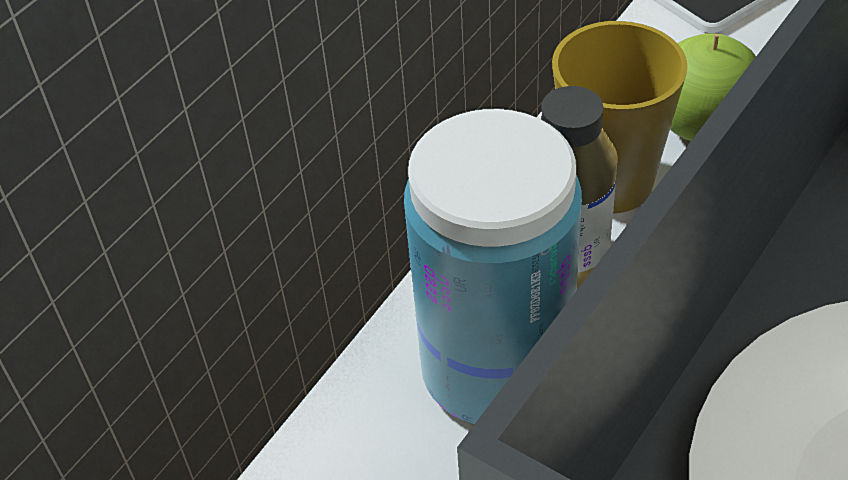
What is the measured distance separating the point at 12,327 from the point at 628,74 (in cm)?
49.5

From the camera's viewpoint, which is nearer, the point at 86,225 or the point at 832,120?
the point at 832,120

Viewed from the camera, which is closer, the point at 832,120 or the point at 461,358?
the point at 461,358

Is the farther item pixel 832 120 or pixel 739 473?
pixel 832 120

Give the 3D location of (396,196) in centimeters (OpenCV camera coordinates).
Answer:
(-3.1, -4.9, 137.2)

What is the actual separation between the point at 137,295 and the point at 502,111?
1.842 ft

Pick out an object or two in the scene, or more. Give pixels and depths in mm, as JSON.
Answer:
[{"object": "cup", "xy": [627, 79], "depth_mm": 694}]

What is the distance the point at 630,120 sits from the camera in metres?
0.635

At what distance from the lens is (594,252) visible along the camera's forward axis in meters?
0.649

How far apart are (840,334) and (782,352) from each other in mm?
33

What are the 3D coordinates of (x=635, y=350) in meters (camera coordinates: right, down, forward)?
(0.090, 0.047, 0.521)

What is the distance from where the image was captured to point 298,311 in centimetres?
127.8

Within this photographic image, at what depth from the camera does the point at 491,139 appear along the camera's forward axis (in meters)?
0.532

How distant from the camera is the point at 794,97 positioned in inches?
22.88

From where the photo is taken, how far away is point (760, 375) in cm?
60.1

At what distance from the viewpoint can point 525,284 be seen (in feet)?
1.724

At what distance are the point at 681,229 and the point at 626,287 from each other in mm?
50

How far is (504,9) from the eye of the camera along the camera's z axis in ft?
4.680
